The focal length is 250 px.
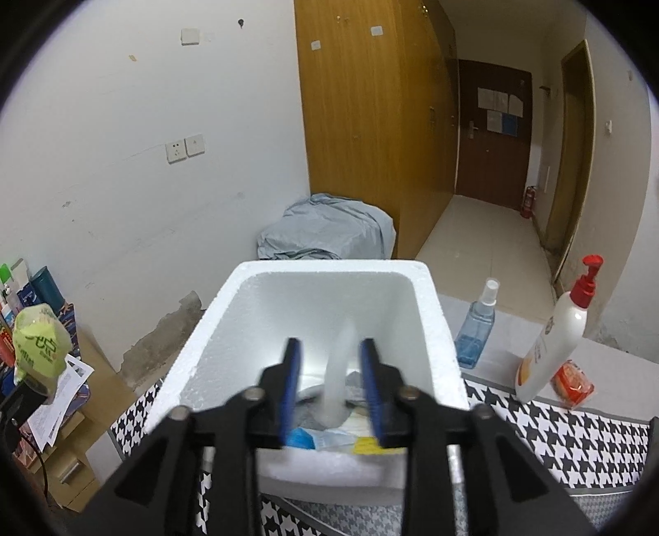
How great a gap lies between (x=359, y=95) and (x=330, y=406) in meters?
1.33

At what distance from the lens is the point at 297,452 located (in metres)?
0.09

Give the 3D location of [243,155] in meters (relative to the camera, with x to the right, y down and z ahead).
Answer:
(-0.411, -0.589, 1.036)

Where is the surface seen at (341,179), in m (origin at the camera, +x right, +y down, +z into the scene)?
(0.065, -0.582, 1.375)

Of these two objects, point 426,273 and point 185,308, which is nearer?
point 426,273

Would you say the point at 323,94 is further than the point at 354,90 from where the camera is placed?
Yes

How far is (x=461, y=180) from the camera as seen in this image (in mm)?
3094

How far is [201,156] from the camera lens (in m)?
0.86

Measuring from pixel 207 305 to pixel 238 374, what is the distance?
42.78 inches

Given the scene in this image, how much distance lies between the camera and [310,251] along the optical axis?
3.564 ft

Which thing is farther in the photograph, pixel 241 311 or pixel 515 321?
pixel 515 321

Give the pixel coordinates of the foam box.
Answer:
(429, 289)

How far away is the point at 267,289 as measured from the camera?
224mm

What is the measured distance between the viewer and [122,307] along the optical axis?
0.75 m

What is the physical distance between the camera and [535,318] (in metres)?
1.25

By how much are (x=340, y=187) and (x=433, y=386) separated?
1.43 metres

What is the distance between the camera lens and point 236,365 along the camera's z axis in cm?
18.2

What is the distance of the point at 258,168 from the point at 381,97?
71.2cm
